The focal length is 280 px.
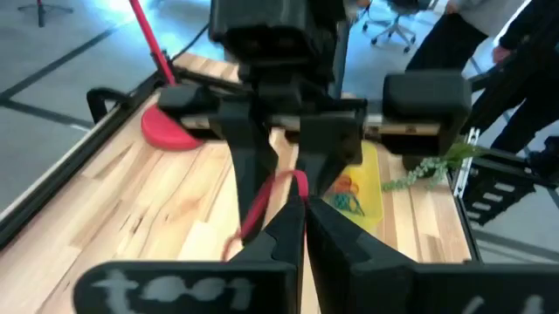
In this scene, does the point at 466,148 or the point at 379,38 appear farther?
the point at 379,38

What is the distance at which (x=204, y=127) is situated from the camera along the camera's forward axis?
8.09 inches

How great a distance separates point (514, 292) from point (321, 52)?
0.140 meters

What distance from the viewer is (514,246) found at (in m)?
1.634

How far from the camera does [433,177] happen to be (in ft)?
1.996

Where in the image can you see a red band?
(265, 200)

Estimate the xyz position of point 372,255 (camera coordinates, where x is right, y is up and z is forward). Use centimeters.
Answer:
(2.0, -2.1, 6.3)

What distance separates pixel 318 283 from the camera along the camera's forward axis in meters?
0.087

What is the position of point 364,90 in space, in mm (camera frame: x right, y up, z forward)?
(732, 613, 2485)

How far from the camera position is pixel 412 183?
0.621 meters

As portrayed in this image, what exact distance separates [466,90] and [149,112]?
0.595m

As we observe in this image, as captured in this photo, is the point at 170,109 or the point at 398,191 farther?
the point at 398,191

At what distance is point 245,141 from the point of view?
17.2 cm

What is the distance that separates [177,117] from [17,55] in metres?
2.722

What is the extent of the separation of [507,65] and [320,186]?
0.567m

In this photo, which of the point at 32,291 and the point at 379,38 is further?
the point at 379,38

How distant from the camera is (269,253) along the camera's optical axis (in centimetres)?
6.4

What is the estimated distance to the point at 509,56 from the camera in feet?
1.703
